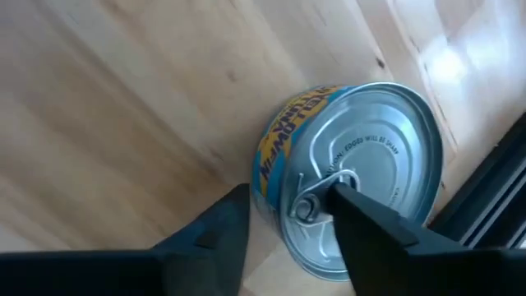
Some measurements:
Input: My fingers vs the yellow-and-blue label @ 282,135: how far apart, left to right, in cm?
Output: left: 0.6 cm
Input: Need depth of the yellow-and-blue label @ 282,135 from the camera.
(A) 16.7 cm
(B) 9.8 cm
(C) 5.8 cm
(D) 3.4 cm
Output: B
